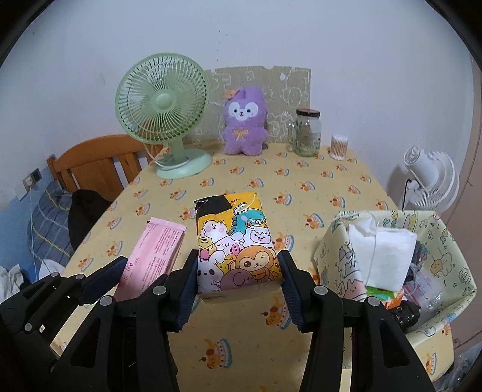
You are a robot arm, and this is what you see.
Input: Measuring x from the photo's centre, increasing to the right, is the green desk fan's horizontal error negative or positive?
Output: Negative.
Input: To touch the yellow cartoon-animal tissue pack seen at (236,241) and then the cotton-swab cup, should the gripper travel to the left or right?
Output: Right.
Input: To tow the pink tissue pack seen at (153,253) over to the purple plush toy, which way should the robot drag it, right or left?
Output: Right.
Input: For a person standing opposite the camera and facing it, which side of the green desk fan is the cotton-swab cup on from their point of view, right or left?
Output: Left.
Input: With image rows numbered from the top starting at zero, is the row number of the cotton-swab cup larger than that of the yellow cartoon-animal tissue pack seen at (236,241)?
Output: No.
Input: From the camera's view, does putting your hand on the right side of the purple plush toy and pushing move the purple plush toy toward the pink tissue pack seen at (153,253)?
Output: Yes.
